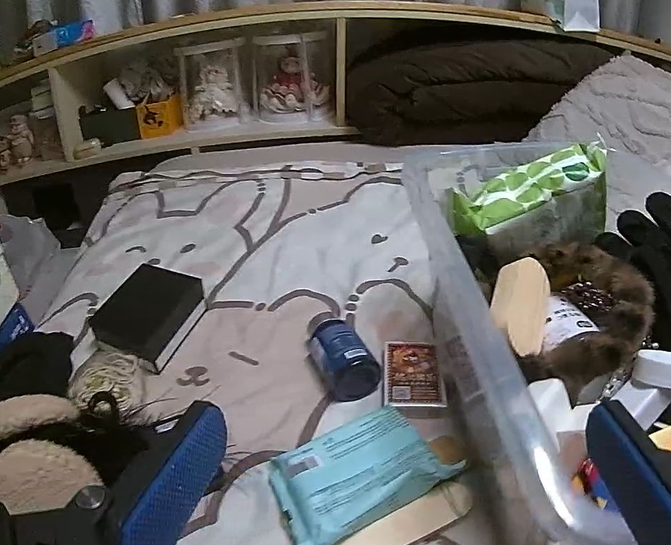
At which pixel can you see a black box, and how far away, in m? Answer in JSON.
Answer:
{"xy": [147, 306], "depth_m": 0.451}

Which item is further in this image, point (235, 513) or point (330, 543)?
point (235, 513)

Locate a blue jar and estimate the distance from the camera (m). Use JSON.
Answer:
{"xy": [344, 359], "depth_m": 0.390}

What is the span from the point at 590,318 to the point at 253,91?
0.906 m

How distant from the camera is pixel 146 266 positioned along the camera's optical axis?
50.8 centimetres

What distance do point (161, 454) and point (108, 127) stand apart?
108.8cm

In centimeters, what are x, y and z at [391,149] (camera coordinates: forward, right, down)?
(85.5, 10.9, -25.3)

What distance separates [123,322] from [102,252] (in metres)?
0.228

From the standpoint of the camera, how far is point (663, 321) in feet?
0.885

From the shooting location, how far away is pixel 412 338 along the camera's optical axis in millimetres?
468

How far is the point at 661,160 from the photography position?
0.486 metres

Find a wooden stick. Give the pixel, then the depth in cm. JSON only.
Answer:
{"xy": [400, 524], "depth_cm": 28.7}

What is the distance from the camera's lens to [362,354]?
0.393m

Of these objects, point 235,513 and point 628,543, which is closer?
point 628,543

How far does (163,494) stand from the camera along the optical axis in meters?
0.080

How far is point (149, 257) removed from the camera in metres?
0.589

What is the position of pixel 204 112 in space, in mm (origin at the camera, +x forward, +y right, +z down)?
(956, -326, -379)

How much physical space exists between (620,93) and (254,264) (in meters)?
0.706

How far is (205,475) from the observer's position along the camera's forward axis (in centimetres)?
10.0

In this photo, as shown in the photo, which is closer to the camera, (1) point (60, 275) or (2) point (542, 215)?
(2) point (542, 215)

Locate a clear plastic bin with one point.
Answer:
(464, 306)

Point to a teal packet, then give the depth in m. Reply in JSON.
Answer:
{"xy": [358, 475], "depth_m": 0.300}

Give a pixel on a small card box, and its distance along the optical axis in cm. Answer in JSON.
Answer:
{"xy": [414, 373], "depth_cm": 41.0}
